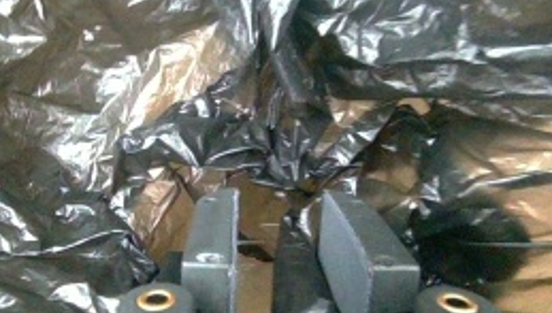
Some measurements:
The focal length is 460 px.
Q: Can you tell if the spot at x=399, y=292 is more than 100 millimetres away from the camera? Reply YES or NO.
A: NO.
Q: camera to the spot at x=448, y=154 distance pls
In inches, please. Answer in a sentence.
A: In camera coordinates, the spot at x=448, y=154 has a depth of 4 inches.
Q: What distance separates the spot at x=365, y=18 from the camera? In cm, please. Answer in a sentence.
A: Looking through the camera, the spot at x=365, y=18 is about 11 centimetres away.
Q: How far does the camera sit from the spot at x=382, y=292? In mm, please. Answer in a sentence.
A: The estimated depth of the spot at x=382, y=292 from the camera is 70 millimetres.
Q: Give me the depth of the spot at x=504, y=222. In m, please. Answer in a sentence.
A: Seen from the camera, the spot at x=504, y=222 lies at a depth of 0.10 metres.
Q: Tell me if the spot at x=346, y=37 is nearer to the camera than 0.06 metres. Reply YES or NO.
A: NO.
